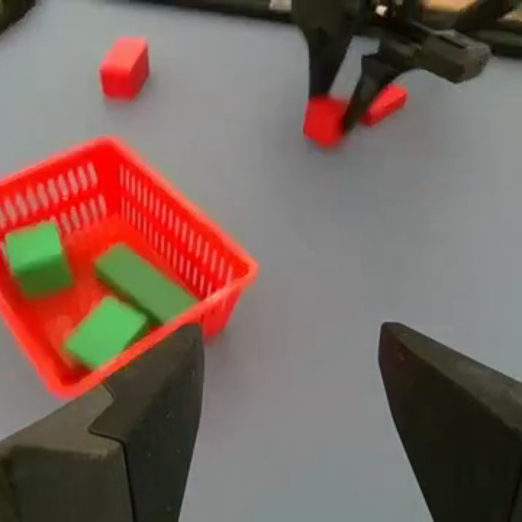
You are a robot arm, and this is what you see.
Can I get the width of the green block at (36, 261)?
Approx. 31mm
